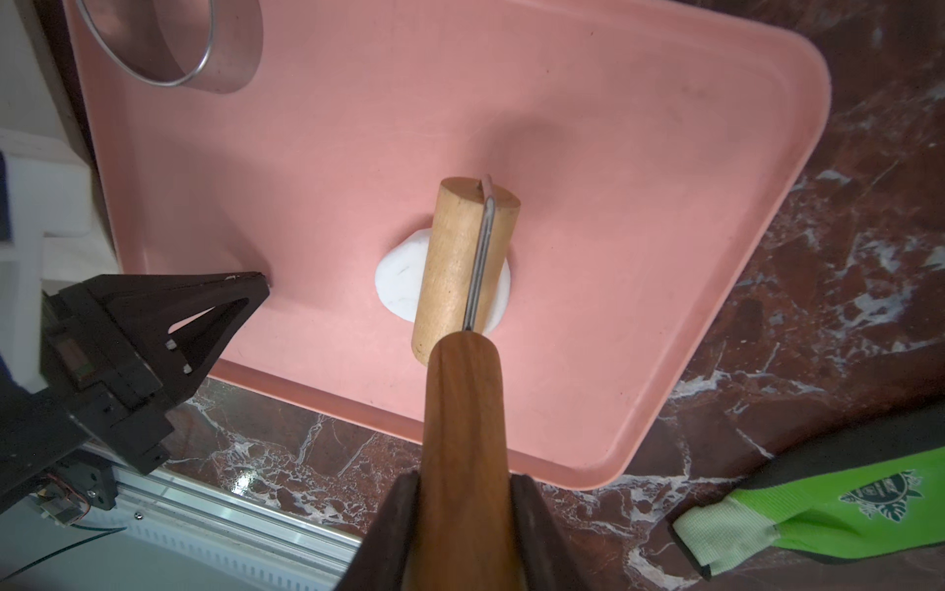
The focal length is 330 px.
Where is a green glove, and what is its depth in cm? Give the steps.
Position in the image: (843, 511)
Opposite edges: (802, 443), (836, 560)
Apparent span = √((836 - 802)² + (560 - 443)²) = 122 px
Real span ≈ 8.7 cm
Distance = focal length × real span / apparent span = 330 × 8.7 / 122 = 23.5 cm
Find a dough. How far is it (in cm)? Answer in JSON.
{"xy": [395, 283], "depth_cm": 20.3}
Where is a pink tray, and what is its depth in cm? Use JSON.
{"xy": [614, 152], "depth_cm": 17.4}
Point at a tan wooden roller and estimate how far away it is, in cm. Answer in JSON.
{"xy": [452, 261], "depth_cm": 15.0}
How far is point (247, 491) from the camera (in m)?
0.335
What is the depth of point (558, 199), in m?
0.186
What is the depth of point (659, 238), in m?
0.186
